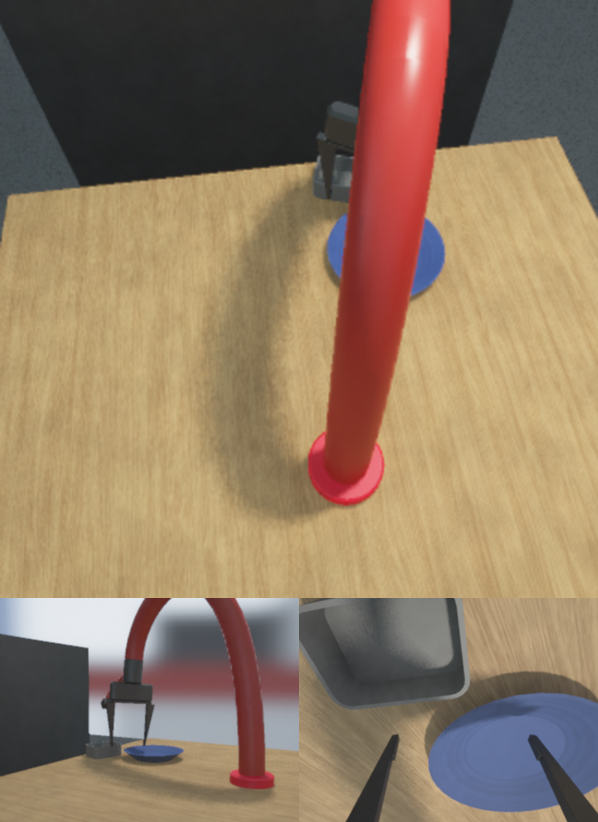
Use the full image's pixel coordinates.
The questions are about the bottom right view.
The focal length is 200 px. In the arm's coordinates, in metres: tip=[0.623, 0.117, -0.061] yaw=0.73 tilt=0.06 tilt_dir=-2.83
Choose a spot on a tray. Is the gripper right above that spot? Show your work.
Tray: pixel (386, 643)
Where the gripper would land: (463, 724)
Error right in the picture ≈ -0.056 m
Error up in the picture ≈ 0.058 m
Picture right, in the arm's axes = (cos(yaw), sin(yaw)) = (cos(0.73), sin(0.73)) = (0.745, 0.667)
Picture up, in the arm's axes = (-sin(yaw), cos(yaw)) = (-0.667, 0.745)
Move = error right × picture right + error up × picture up = -0.056 × (0.745, 0.667) + 0.058 × (-0.667, 0.745) = (-0.080, 0.006) m
Goal = tip + move = (0.623, 0.117) + (-0.080, 0.006) = (0.543, 0.123) m
Distance to move = √((-0.080)² + 0.006²) = 0.080 m
Lined up (within 0.02 m)? 0.080 ≥ 0.02, so no
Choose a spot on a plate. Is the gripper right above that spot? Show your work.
Plate: pixel (505, 758)
Where the gripper would land: (463, 724)
Error right in the picture ≈ 0.049 m
Error up in the picture ≈ -0.058 m
Picture right, in the arm's axes = (cos(yaw), sin(yaw)) = (cos(0.73), sin(0.73)) = (0.745, 0.667)
Picture up, in the arm's axes = (-sin(yaw), cos(yaw)) = (-0.667, 0.745)
Move = error right × picture right + error up × picture up = 0.049 × (0.745, 0.667) + (-0.058) × (-0.667, 0.745) = (0.075, -0.011) m
Goal = tip + move = (0.623, 0.117) + (0.075, -0.011) = (0.698, 0.106) m
Distance to move = √(0.075² + (-0.011)²) = 0.076 m
Lined up (within 0.02 m)? 0.076 ≥ 0.02, so no
